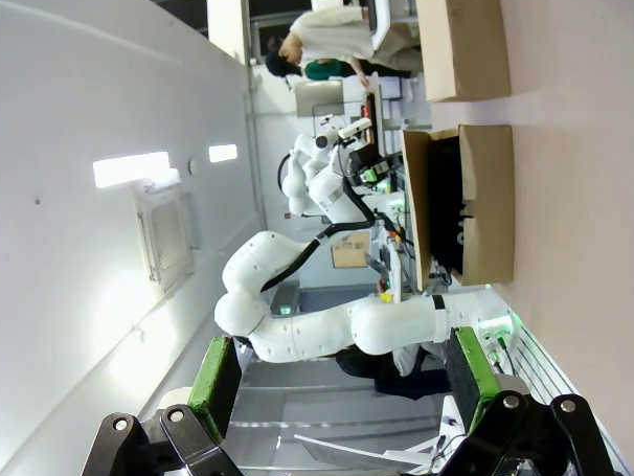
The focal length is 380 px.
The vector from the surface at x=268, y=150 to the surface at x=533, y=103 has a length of 18 ft.
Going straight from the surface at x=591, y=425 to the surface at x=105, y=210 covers 8 ft.
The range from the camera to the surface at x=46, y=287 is 5 ft.
